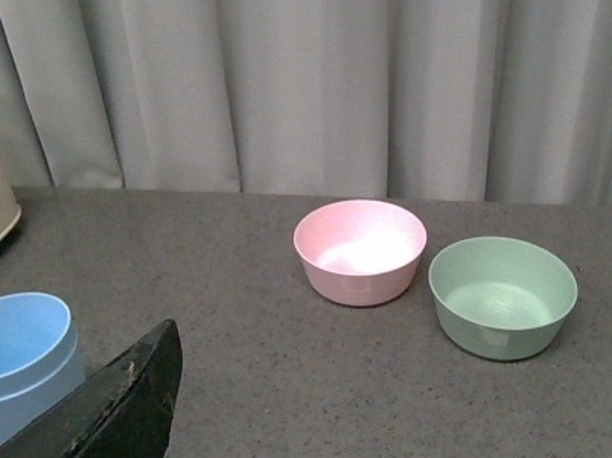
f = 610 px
Q1. To push the cup off the nearer of the photo's left and right edges, which side of it do I poke, right or left?
A1. Right.

Q2. For the shortest reach from an image edge to the cup, should the arm enter from the right or left edge?
A2. Left.

